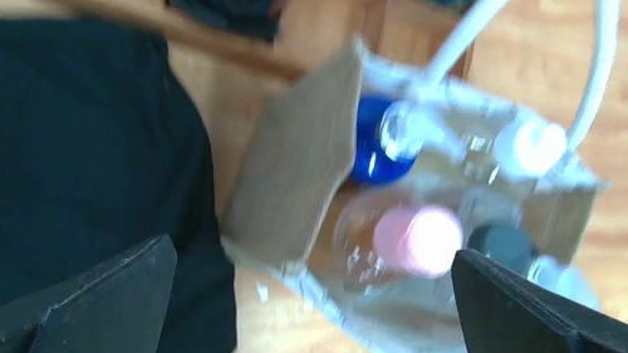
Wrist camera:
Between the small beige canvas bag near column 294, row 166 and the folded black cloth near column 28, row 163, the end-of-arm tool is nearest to the small beige canvas bag.
